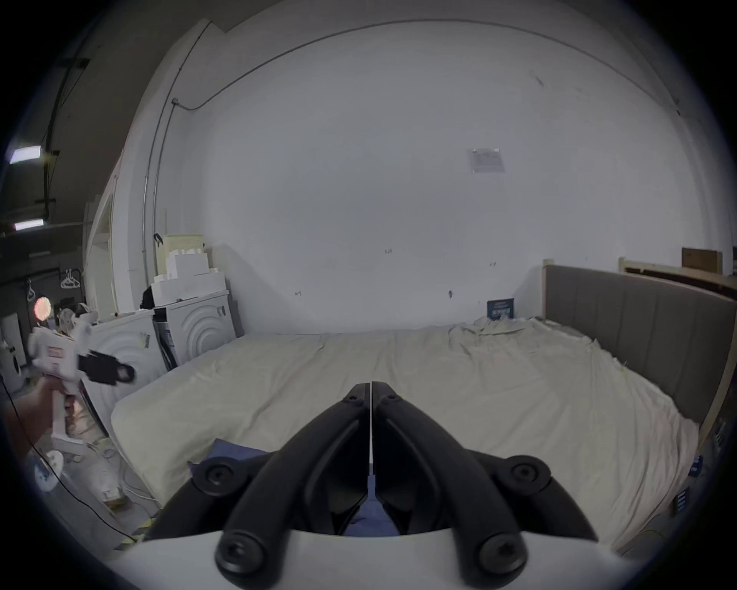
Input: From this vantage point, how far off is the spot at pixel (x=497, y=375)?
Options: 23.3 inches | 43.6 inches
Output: 23.3 inches
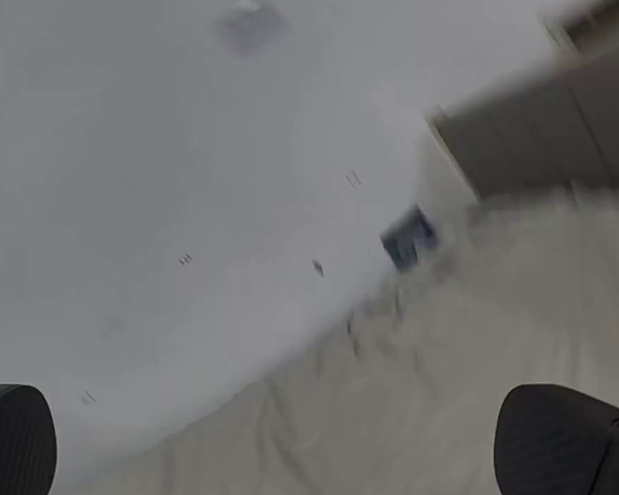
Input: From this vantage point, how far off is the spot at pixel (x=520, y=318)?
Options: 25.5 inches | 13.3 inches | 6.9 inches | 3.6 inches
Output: 25.5 inches
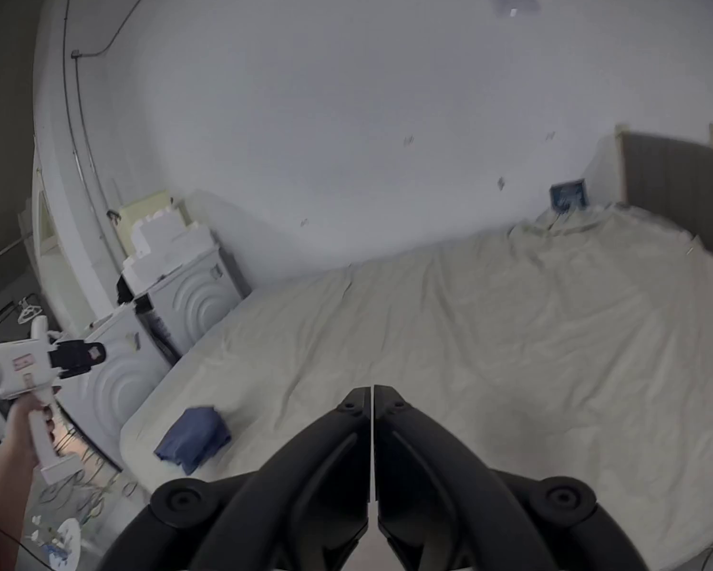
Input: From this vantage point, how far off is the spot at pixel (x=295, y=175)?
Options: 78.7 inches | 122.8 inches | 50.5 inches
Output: 50.5 inches
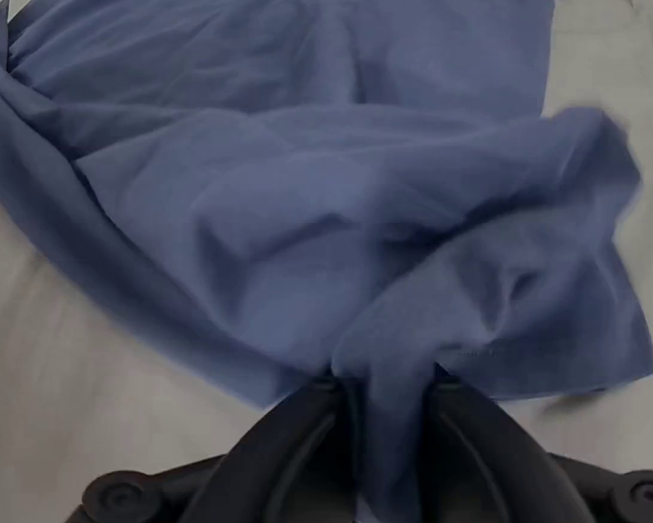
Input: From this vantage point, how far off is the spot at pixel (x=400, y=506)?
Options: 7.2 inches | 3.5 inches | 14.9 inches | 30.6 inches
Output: 3.5 inches
